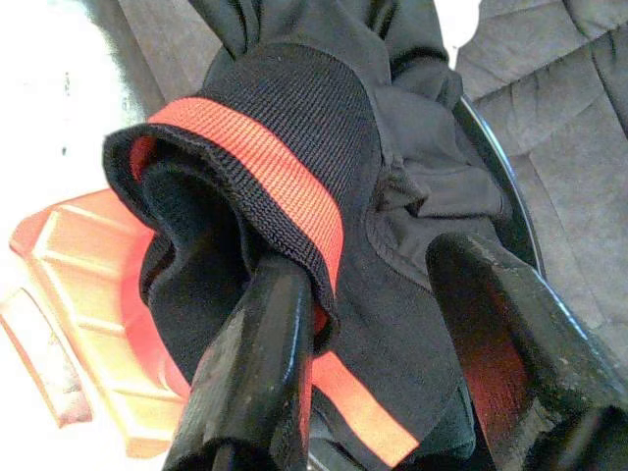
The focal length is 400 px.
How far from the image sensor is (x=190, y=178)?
0.090 m

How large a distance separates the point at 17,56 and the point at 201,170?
39.22 inches

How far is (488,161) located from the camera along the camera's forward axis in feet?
1.144

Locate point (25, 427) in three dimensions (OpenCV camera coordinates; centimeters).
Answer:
(-52.0, 35.1, 71.2)

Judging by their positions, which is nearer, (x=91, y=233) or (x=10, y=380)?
(x=91, y=233)

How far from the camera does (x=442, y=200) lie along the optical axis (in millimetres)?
211

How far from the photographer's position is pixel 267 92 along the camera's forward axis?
104 mm

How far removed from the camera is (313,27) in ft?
0.566

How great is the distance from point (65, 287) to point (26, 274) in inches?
1.74

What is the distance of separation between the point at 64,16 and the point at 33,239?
0.755 metres

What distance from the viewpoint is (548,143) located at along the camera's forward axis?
2.813 ft

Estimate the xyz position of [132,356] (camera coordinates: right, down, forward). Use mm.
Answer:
(-181, 124, 392)

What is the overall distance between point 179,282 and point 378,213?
105 mm

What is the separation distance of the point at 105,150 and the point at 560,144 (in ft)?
3.169

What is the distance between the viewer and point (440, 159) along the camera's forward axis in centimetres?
23.0

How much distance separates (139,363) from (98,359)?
3.7cm

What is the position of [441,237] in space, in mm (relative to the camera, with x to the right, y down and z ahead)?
(30, 2, 96)

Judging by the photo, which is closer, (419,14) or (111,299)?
(419,14)

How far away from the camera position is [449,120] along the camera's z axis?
25.1cm

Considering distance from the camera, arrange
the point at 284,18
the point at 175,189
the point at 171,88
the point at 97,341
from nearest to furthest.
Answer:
the point at 175,189, the point at 284,18, the point at 97,341, the point at 171,88

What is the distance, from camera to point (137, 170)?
88mm

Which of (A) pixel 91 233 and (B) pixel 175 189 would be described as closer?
(B) pixel 175 189

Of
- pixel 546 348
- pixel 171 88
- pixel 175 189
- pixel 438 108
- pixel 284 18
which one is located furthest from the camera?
pixel 171 88
